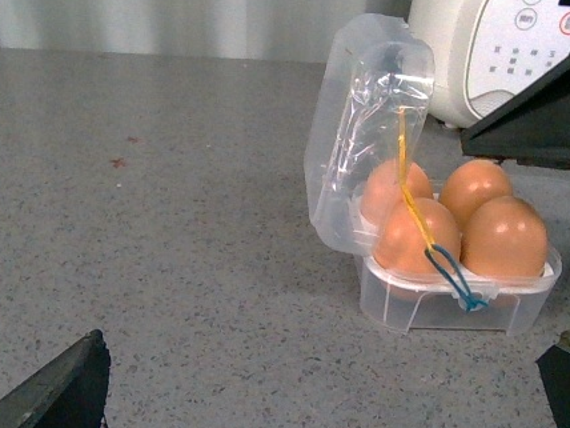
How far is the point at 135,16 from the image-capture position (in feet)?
2.305

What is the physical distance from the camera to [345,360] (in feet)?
0.822

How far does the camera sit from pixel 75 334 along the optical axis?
0.268 m

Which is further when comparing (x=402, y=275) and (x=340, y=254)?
(x=340, y=254)

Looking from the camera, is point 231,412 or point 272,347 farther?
point 272,347

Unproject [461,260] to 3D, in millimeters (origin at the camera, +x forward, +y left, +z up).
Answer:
(263, -87, -23)

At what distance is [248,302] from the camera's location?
283 mm

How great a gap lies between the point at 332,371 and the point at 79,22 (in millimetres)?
634

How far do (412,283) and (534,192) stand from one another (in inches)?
9.36

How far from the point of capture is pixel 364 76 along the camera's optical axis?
22.4 cm

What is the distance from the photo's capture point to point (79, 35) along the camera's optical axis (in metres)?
0.712

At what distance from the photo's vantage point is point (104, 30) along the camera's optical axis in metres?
0.708

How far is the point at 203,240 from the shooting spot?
335 millimetres

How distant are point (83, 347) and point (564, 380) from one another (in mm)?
85

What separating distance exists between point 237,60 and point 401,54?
0.531 m

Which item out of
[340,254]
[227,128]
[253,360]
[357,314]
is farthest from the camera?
[227,128]

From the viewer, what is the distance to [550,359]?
0.323 ft

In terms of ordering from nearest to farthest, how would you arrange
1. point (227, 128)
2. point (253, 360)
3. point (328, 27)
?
point (253, 360)
point (227, 128)
point (328, 27)

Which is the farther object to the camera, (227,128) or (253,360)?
(227,128)

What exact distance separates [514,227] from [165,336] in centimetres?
17.6

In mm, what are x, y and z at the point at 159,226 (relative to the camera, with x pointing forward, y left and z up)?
(348, 83, -8)

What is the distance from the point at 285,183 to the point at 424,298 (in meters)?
0.183

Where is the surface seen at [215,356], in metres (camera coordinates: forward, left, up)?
(0.248, 0.033, -0.067)
